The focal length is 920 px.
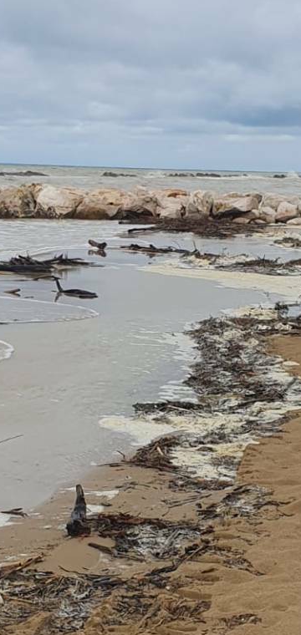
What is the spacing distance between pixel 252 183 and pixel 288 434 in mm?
58165

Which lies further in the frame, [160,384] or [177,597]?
[160,384]

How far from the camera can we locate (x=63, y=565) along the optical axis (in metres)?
4.22

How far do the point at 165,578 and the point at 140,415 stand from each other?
9.32 ft

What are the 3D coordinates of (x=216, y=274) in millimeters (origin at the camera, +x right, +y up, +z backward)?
(1208, 788, -17062)

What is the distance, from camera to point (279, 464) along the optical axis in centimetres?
563

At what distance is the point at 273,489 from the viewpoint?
5.18 m

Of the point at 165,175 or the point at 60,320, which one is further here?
the point at 165,175

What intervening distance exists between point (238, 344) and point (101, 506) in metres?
5.17

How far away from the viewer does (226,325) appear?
11.2 meters

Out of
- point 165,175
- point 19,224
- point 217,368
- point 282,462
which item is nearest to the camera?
point 282,462

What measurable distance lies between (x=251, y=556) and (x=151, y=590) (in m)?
0.55

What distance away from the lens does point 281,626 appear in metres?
3.49

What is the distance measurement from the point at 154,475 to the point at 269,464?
0.73 meters

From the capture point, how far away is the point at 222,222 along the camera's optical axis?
29.9 metres

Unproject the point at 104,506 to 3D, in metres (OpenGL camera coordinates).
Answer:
(-0.25, -1.03, -4.95)

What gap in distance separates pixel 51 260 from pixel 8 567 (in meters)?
13.8

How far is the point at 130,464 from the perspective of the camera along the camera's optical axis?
224 inches

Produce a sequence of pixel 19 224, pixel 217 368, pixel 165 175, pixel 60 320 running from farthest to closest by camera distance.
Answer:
1. pixel 165 175
2. pixel 19 224
3. pixel 60 320
4. pixel 217 368

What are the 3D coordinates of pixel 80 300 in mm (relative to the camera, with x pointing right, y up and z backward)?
(-1013, 245, -13309)

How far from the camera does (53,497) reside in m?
5.07

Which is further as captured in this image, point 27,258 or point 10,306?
point 27,258

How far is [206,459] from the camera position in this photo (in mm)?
5826
